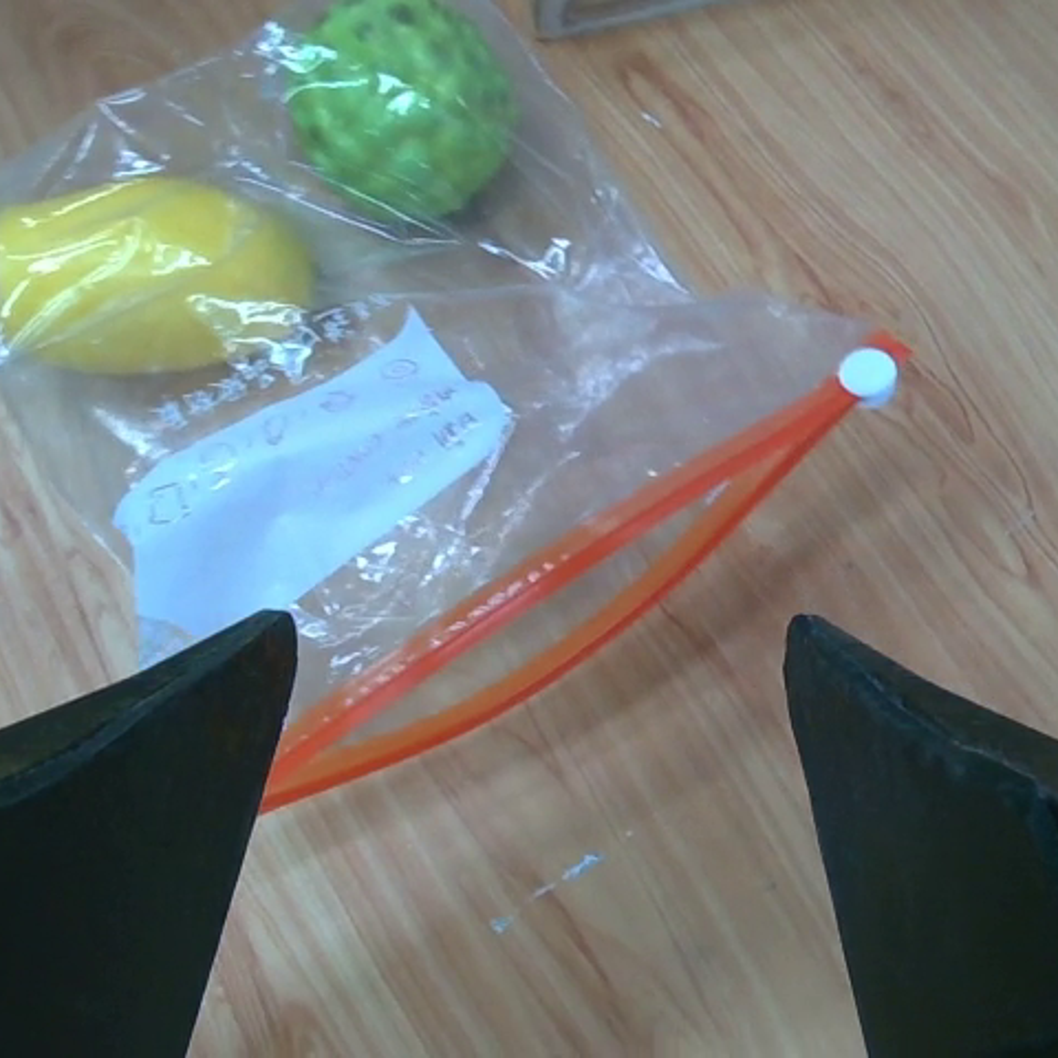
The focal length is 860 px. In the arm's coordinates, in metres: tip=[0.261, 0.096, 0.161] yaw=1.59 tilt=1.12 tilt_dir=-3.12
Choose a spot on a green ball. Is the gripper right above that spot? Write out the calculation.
Green ball: at (400, 100)
Going straight down, the gripper lands at: (554, 683)
Error right in the picture ≈ -0.050 m
Error up in the picture ≈ 0.180 m
Picture right, in the arm's axes = (cos(yaw), sin(yaw)) = (cos(1.59), sin(1.59)) = (-0.019, 1.000)
Picture up, in the arm's axes = (-sin(yaw), cos(yaw)) = (-1.000, -0.019)
Move = error right · picture right + error up · picture up = -0.050 · (-0.019, 1.000) + 0.180 · (-1.000, -0.019) = (-0.179, -0.053) m
New position = tip + move = (0.261, 0.096) + (-0.179, -0.053) = (0.082, 0.043) m
Length of the move = √((-0.179)² + (-0.053)²) = 0.187 m
Lined up (within 0.02 m)? 0.187 ≥ 0.02, so no
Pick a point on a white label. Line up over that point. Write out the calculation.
White label: at (250, 516)
Going straight down, the gripper lands at: (554, 683)
Error right in the picture ≈ -0.076 m
Error up in the picture ≈ 0.038 m
Picture right, in the arm's axes = (cos(yaw), sin(yaw)) = (cos(1.59), sin(1.59)) = (-0.019, 1.000)
Picture up, in the arm's axes = (-sin(yaw), cos(yaw)) = (-1.000, -0.019)
Move = error right · picture right + error up · picture up = -0.076 · (-0.019, 1.000) + 0.038 · (-1.000, -0.019) = (-0.037, -0.077) m
New position = tip + move = (0.261, 0.096) + (-0.037, -0.077) = (0.224, 0.019) m
Length of the move = √((-0.037)² + (-0.077)²) = 0.085 m
Lined up before moving (within 0.02 m)? 0.085 ≥ 0.02, so no
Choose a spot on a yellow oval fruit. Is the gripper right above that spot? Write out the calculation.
Yellow oval fruit: at (150, 274)
Going straight down, the gripper lands at: (554, 683)
Error right in the picture ≈ -0.130 m
Error up in the picture ≈ 0.127 m
Picture right, in the arm's axes = (cos(yaw), sin(yaw)) = (cos(1.59), sin(1.59)) = (-0.019, 1.000)
Picture up, in the arm's axes = (-sin(yaw), cos(yaw)) = (-1.000, -0.019)
Move = error right · picture right + error up · picture up = -0.130 · (-0.019, 1.000) + 0.127 · (-1.000, -0.019) = (-0.125, -0.132) m
New position = tip + move = (0.261, 0.096) + (-0.125, -0.132) = (0.136, -0.036) m
Length of the move = √((-0.125)² + (-0.132)²) = 0.182 m
Lined up (within 0.02 m)? 0.182 ≥ 0.02, so no
